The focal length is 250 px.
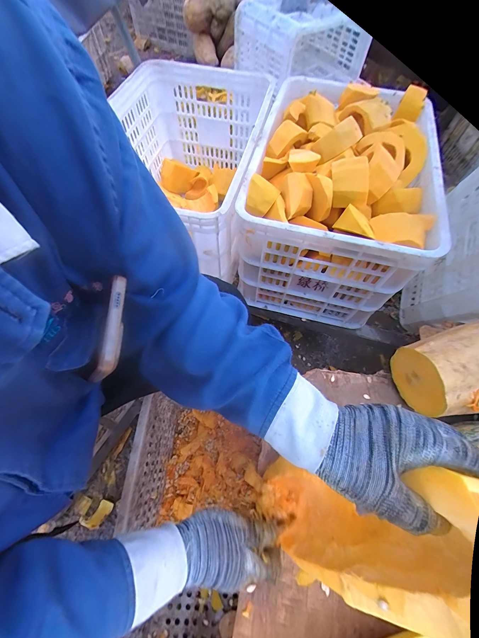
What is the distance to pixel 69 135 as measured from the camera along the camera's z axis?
0.500 feet

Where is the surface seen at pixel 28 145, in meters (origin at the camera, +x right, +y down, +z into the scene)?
(-0.119, -0.098, 0.143)

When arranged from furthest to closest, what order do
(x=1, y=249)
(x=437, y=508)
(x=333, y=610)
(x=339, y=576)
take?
(x=333, y=610)
(x=339, y=576)
(x=437, y=508)
(x=1, y=249)

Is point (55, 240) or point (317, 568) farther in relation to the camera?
point (317, 568)

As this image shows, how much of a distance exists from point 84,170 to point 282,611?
0.499m

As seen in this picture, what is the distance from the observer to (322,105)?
0.486 meters

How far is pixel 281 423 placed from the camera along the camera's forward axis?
0.211m

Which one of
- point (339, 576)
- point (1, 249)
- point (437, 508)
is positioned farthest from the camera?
point (339, 576)

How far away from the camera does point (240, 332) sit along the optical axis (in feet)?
0.765

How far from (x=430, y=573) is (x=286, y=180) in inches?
19.85

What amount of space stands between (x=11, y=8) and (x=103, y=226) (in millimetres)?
105

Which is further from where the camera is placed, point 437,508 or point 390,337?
point 390,337

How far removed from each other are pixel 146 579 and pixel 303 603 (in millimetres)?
220

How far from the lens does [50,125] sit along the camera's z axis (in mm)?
146

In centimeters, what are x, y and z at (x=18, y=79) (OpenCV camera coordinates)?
(-11.4, -12.4, 13.1)

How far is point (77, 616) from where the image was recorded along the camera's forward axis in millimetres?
191

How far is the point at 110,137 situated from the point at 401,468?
0.315 meters

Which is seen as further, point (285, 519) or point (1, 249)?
point (285, 519)

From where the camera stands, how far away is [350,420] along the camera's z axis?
0.204 meters

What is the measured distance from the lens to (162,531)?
25.7cm

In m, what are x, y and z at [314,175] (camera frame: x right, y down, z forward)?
(0.122, -0.235, 0.415)

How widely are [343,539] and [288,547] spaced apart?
0.075 metres

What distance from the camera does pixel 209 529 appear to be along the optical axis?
0.879 feet
